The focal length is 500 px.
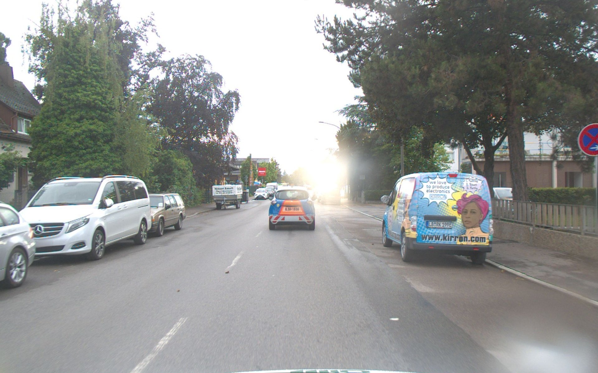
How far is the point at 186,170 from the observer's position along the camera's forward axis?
3700 centimetres

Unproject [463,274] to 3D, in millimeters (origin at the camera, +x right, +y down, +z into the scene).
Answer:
(2818, 1545, 8882)

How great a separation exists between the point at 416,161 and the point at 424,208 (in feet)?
121

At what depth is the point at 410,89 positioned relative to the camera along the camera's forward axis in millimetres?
13127

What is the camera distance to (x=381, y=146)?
46.7 metres

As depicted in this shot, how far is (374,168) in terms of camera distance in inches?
1922

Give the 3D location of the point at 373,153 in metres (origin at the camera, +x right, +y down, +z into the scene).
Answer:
(6.52, -2.70, 47.27)

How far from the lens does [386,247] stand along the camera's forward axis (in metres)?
12.7

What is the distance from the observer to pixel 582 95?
1351 cm

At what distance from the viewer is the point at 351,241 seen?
1391 cm

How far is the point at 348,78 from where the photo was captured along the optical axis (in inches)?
757

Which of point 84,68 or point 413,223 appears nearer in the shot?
point 413,223

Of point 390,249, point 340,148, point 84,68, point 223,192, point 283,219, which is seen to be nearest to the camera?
point 390,249

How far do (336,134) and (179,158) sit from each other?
74.2 feet

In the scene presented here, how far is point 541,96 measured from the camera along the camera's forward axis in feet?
41.4

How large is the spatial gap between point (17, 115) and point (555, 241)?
31.8 m

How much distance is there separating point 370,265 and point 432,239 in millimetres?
1369

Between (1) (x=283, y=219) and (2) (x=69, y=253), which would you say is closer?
(2) (x=69, y=253)

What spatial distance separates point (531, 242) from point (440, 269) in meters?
4.84

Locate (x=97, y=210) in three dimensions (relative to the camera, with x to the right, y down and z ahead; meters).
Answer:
(-4.76, 0.60, 11.60)

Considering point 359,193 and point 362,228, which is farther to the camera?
point 359,193

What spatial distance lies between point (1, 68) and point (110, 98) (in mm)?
27193

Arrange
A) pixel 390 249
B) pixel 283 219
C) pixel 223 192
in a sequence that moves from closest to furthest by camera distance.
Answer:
pixel 390 249 < pixel 283 219 < pixel 223 192
